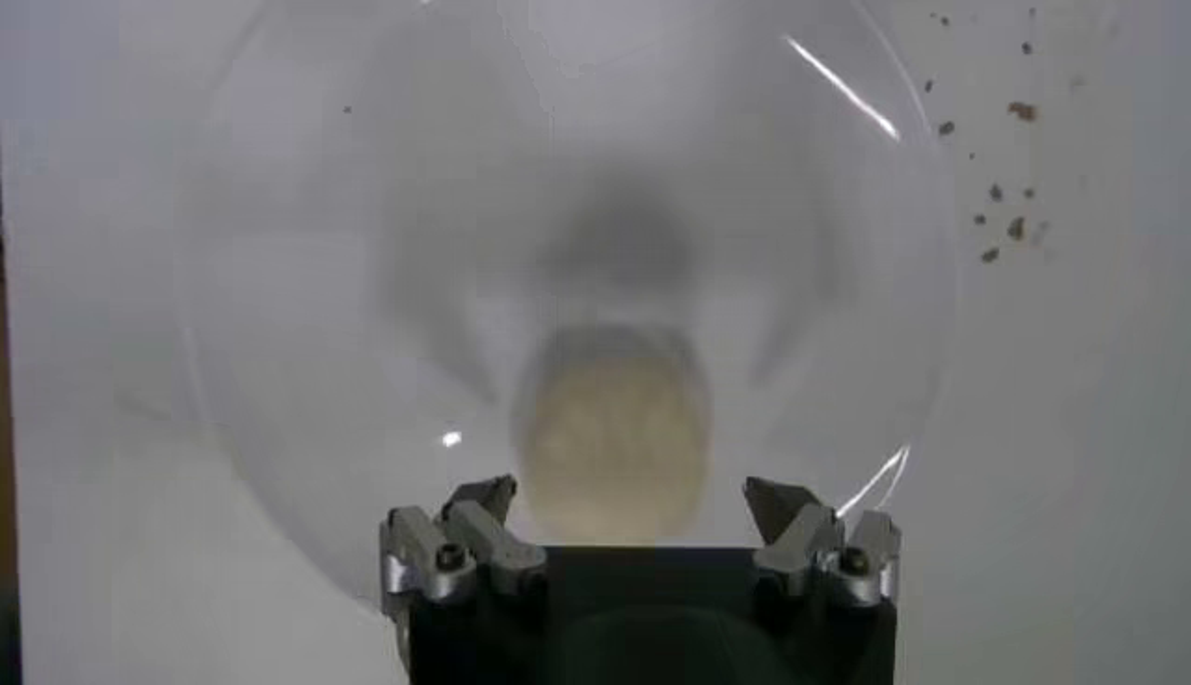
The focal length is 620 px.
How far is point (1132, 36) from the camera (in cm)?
28.9
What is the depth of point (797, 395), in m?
0.28
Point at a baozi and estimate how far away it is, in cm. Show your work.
Position in the image: (615, 434)
Edge pixels: (525, 450), (708, 450)
Size in the image = 708 - 525 = 183 px
Actual size ≈ 8.1 cm
Distance = focal length * actual size / size in the image = 620 * 8.1 / 183 = 27.4 cm
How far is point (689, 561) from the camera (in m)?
0.16
